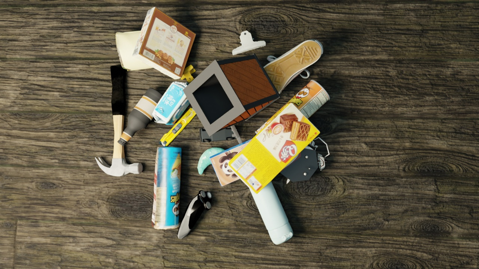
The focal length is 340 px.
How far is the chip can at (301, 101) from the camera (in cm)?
96.2
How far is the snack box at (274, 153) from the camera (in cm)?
89.7
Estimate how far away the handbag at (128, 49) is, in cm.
100.4
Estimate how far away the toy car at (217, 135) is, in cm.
99.4
